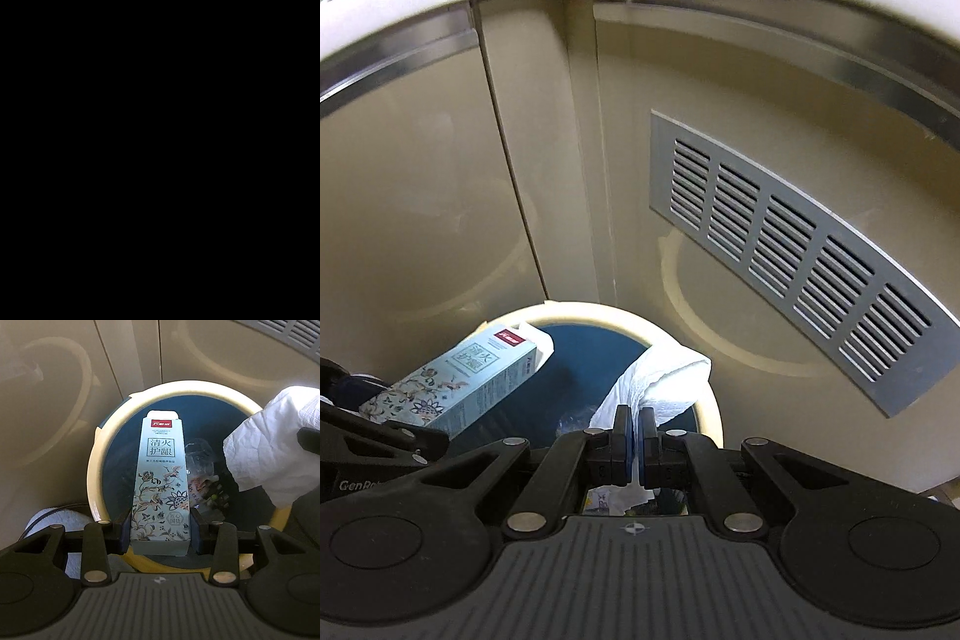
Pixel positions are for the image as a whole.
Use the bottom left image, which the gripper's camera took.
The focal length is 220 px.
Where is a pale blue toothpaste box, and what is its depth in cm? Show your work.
Position in the image: (159, 486)
Opposite edges: (134, 481), (187, 483)
Apparent size = √((187 - 134)² + (483 - 481)²) = 53 px
Physical size ≈ 3.7 cm
Depth = focal length · physical size / apparent size = 220 · 3.7 / 53 = 15.4 cm
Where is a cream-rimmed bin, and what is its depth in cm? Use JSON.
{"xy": [95, 466], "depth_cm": 29.0}
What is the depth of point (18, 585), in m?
0.04
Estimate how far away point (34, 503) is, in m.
0.25
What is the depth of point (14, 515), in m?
0.22
